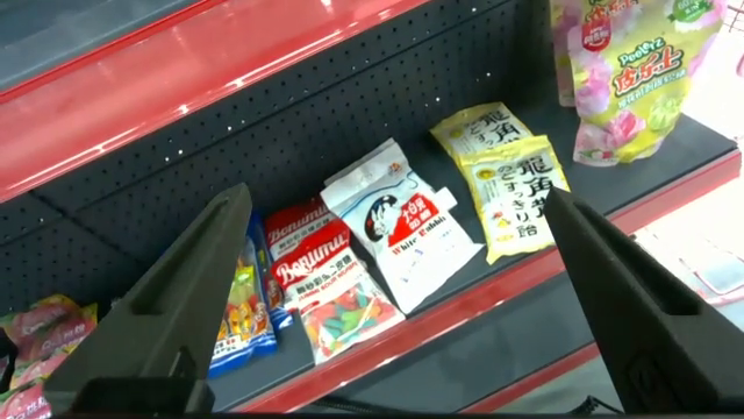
Input: Would the white candy bag near [380, 198] make it through a 2 inches-wide passage?
Output: no
Input: Quick question, how long is the white candy bag near [380, 198]? I need it in inches.
Output: 8.2 inches
